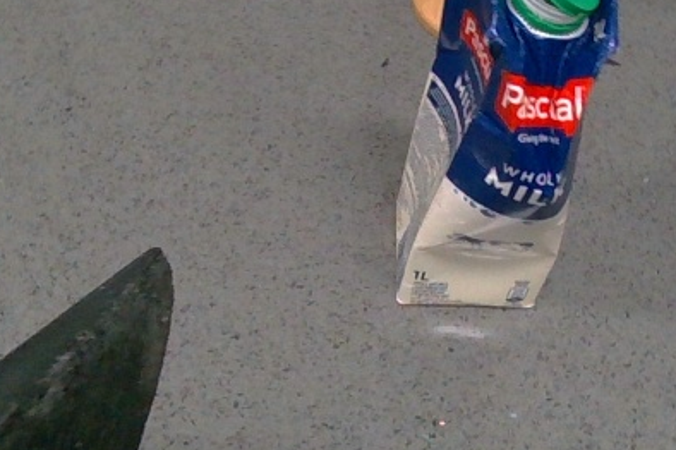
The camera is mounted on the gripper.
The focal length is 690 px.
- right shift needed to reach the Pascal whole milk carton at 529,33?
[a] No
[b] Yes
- b
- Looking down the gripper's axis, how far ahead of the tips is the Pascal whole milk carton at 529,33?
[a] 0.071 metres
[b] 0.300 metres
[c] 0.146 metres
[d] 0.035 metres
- c
